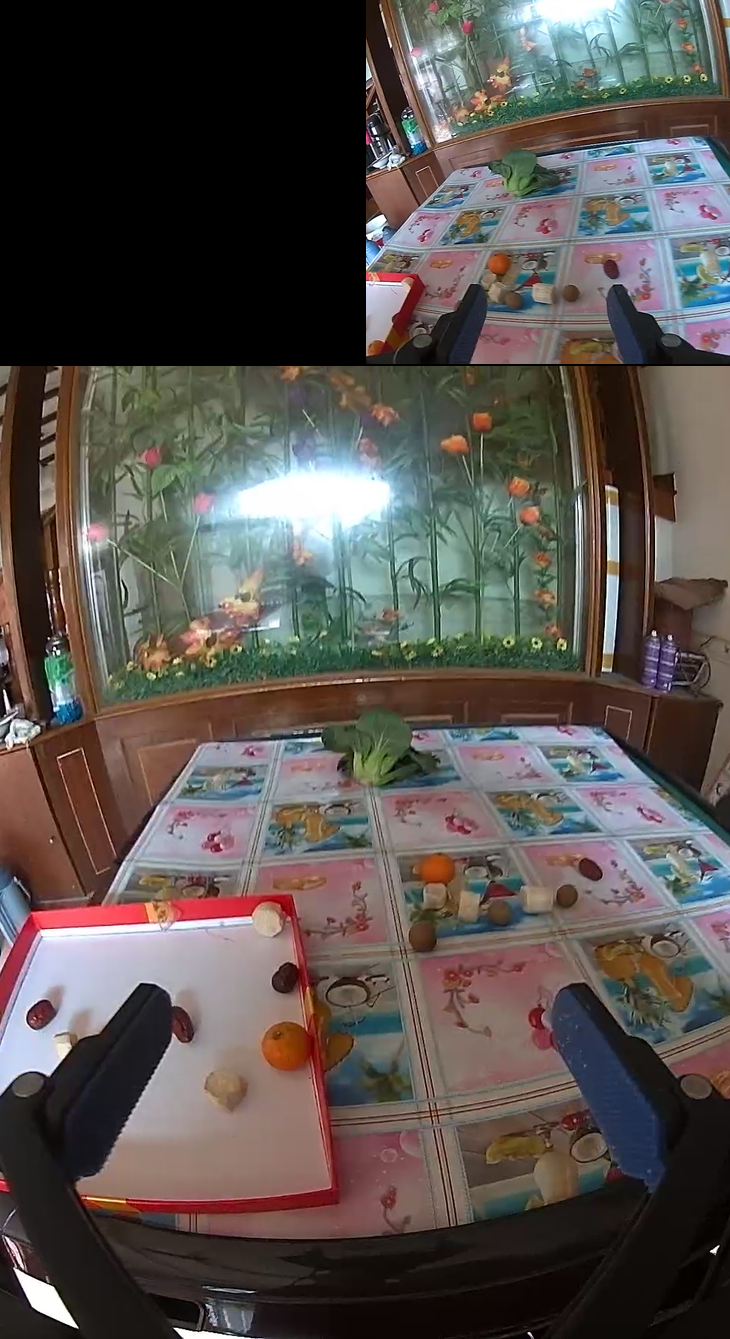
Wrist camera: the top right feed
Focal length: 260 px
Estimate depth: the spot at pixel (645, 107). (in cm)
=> 126.7 cm.
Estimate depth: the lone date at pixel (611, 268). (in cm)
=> 32.1 cm.
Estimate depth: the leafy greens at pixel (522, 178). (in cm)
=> 57.7 cm.
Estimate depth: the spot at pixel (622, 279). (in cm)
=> 31.5 cm.
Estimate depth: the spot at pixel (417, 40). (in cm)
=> 133.0 cm.
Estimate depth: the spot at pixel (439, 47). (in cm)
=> 134.5 cm.
